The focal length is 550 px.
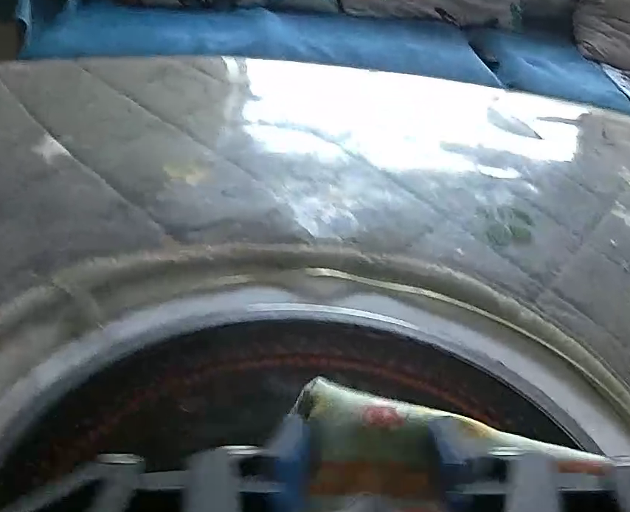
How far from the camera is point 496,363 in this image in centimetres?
19.8

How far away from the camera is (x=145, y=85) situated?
0.325 metres

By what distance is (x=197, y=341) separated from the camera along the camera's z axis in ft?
0.633

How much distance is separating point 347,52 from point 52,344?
3.753 ft

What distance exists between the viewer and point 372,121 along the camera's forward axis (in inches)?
12.49

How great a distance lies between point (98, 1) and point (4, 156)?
52.37 inches

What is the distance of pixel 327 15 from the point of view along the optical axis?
1.371 metres

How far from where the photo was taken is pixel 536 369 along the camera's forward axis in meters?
0.197

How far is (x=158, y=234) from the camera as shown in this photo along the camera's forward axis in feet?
0.754

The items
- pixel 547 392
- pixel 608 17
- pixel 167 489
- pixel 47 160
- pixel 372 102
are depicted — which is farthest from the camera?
pixel 608 17

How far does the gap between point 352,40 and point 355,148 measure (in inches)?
42.18

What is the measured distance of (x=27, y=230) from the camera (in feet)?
0.733

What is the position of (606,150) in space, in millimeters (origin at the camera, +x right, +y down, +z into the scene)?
(200, -77, 338)

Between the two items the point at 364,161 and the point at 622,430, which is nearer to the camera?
the point at 622,430

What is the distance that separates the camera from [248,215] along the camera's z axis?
0.244m

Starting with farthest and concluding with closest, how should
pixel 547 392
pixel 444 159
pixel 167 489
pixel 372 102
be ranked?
pixel 372 102 > pixel 444 159 > pixel 547 392 > pixel 167 489

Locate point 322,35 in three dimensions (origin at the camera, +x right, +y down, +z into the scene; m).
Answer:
(0.010, -0.534, 1.255)

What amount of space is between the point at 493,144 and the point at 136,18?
47.47 inches

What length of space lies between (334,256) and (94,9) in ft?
4.540

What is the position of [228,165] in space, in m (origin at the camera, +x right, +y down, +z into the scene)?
(-0.044, -0.045, 0.270)

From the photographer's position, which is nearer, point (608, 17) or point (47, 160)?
point (47, 160)

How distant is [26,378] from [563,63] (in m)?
1.585

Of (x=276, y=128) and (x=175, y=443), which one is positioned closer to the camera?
(x=175, y=443)
